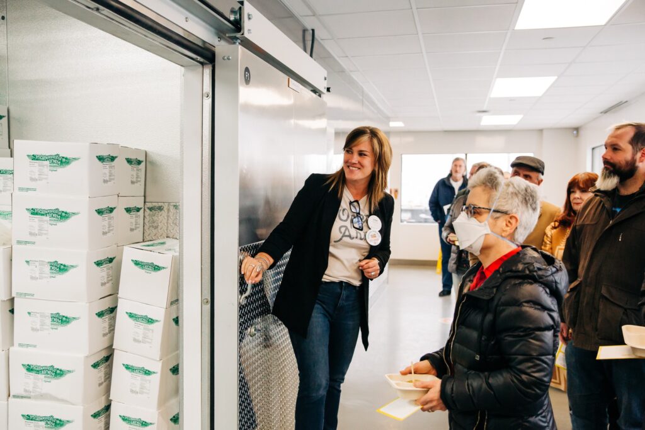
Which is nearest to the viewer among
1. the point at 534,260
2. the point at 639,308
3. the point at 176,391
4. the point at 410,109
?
the point at 534,260

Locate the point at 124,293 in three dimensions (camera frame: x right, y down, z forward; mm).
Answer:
(-934, 371, 2295)

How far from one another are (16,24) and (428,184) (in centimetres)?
864

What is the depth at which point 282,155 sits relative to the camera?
8.16 feet

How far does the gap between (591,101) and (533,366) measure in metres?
6.74

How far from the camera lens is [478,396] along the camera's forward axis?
130 cm

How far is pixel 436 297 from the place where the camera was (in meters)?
6.74

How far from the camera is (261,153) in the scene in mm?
2191

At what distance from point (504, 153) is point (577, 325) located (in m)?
8.45

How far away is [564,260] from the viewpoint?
247cm

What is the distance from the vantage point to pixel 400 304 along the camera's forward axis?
247 inches

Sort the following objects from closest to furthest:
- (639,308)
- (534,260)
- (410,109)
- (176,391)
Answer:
(534,260)
(639,308)
(176,391)
(410,109)

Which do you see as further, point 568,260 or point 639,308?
point 568,260

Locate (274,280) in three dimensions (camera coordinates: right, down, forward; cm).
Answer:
(-24, 33, 244)

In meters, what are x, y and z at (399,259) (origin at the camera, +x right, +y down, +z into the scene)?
(1.61, 0.92, 10.17)

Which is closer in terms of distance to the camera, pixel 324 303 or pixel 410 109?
pixel 324 303

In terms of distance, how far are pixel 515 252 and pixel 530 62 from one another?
3.94 meters

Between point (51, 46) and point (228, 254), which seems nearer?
point (228, 254)

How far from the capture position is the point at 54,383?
2.25 meters

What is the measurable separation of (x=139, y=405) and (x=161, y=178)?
3.72 feet

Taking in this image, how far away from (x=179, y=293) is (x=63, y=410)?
88cm

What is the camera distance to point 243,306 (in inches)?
80.7

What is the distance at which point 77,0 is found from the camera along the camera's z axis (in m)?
1.31
